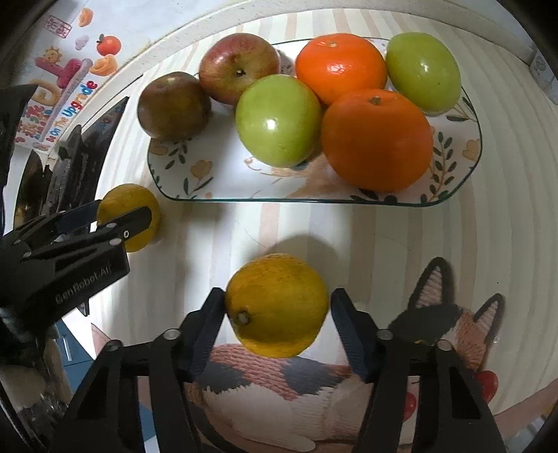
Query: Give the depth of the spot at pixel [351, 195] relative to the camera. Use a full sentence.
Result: The camera is separated from the spot at pixel [351, 195] by 11.2 cm.
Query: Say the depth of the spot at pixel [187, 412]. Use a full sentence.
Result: Relative to the camera, the spot at pixel [187, 412] sits at a depth of 4.1 cm.
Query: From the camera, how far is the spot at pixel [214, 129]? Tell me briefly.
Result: The spot at pixel [214, 129] sits 17.2 cm from the camera.
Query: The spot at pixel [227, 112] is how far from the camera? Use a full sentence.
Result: From the look of it, the spot at pixel [227, 112] is 17.0 cm from the camera.
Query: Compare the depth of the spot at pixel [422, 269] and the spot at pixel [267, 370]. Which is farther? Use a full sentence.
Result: In terms of distance to the camera, between the spot at pixel [422, 269] and the spot at pixel [267, 370] the larger belongs to the spot at pixel [267, 370].
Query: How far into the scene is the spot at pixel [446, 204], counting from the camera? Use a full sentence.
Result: The distance between the lens and the spot at pixel [446, 204] is 11.4 cm.
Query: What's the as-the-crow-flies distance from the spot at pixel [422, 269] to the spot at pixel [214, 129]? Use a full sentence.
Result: The distance separating the spot at pixel [422, 269] and the spot at pixel [214, 129] is roughly 20.0 cm.
